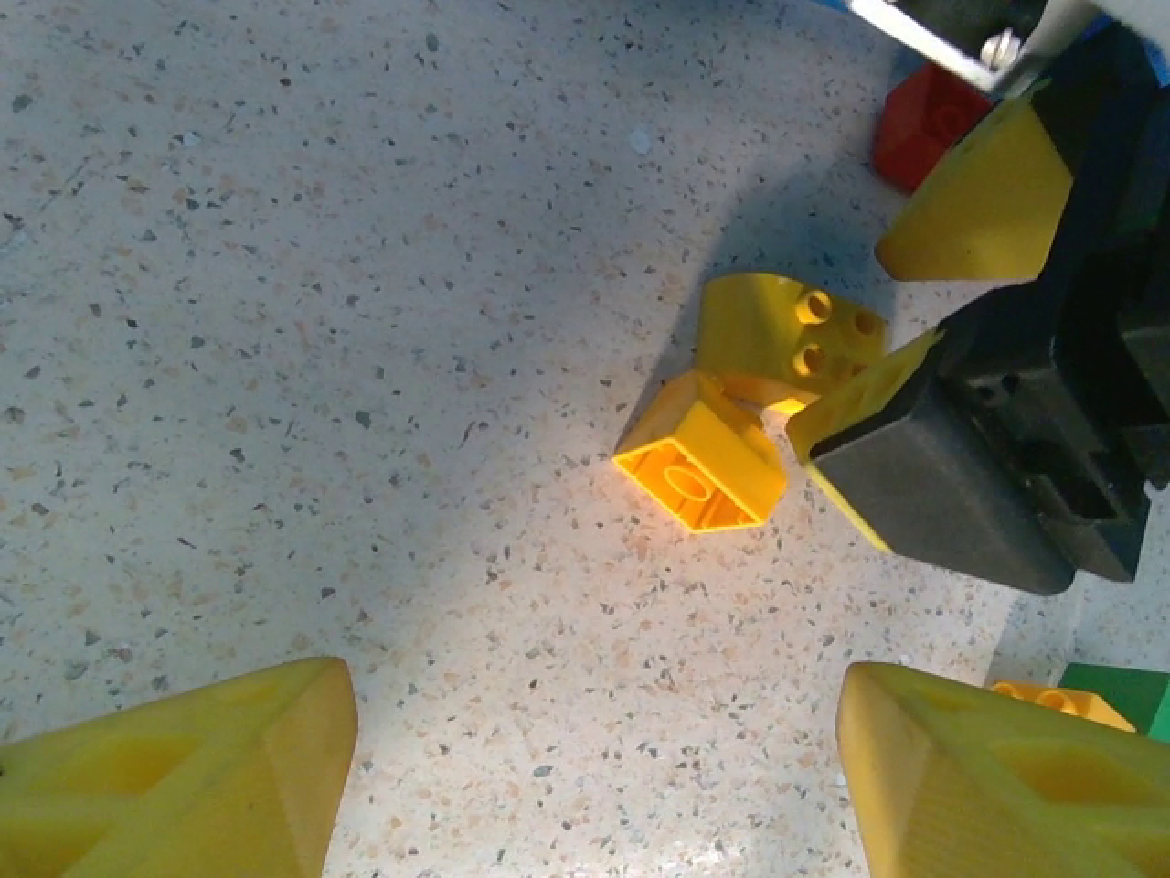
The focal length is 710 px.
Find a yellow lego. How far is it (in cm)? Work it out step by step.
Pixel: (701, 456)
Opposite edges: (649, 409), (769, 514)
Apparent size = √((769 - 649)² + (514 - 409)²) = 159 px
Physical size ≈ 4.0 cm
Depth = focal length · physical size / apparent size = 710 · 4.0 / 159 = 17.9 cm
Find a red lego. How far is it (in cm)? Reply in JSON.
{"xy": [927, 114], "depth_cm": 22.9}
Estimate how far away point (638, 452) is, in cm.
17.8
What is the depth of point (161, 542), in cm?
14.6
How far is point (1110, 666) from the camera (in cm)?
22.9
